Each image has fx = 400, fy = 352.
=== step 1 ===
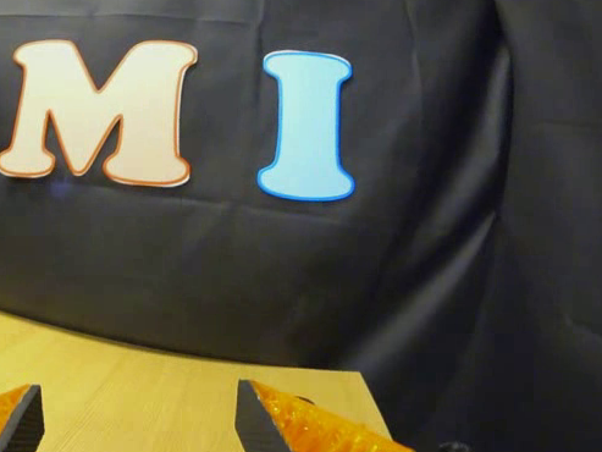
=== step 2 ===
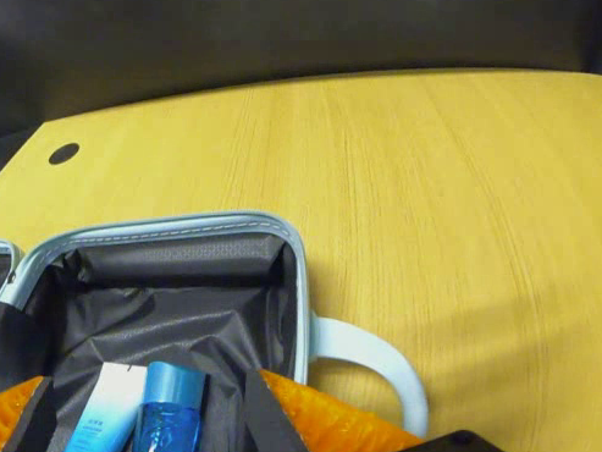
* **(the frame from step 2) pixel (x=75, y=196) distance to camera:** 44.2 cm
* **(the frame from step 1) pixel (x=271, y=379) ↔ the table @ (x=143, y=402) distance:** 25.5 cm
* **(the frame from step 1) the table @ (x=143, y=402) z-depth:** 51.3 cm
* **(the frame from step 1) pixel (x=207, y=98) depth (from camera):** 65.0 cm
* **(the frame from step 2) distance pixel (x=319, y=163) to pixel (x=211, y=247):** 20.7 cm
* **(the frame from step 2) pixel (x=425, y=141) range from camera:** 46.0 cm
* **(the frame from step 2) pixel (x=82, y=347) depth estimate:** 26.4 cm
